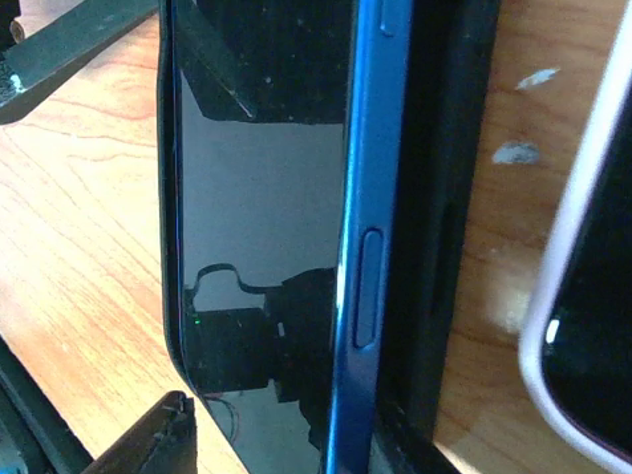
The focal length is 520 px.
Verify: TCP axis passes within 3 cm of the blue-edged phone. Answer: no
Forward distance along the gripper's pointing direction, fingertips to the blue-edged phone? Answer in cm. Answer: about 1.6 cm
